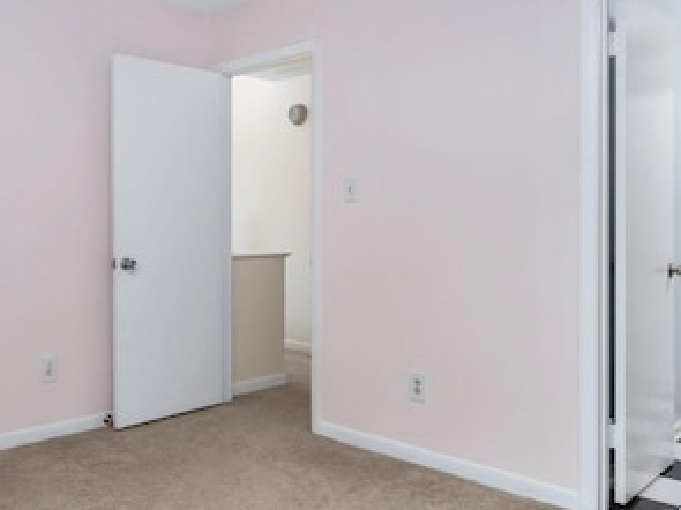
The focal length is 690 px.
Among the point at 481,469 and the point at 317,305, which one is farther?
the point at 317,305

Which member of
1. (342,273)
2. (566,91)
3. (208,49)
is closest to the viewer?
(566,91)

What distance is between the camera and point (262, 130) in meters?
6.11

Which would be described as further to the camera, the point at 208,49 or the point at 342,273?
the point at 208,49

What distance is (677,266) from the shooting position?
3619mm

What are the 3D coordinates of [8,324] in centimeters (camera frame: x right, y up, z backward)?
(-165, -34, -326)

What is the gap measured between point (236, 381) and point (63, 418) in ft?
4.04

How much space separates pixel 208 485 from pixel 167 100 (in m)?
2.09

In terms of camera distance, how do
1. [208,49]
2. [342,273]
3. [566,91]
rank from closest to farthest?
[566,91]
[342,273]
[208,49]

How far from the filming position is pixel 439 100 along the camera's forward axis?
3.16 meters

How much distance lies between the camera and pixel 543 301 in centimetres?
290

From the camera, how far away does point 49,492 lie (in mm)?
2767

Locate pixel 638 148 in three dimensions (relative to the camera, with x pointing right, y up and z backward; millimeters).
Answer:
(1217, 456, -3075)

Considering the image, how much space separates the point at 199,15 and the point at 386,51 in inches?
57.5

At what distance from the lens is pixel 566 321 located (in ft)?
9.34

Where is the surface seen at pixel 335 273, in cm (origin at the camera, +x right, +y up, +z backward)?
(-4, -9, -360)

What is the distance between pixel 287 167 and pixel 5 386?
326 cm

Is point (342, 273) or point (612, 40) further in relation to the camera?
point (342, 273)

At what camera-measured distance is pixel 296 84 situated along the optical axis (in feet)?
19.1

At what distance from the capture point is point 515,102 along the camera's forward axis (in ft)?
9.62

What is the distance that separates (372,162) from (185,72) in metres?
1.31

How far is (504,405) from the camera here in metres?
3.03

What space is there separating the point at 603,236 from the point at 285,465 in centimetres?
167
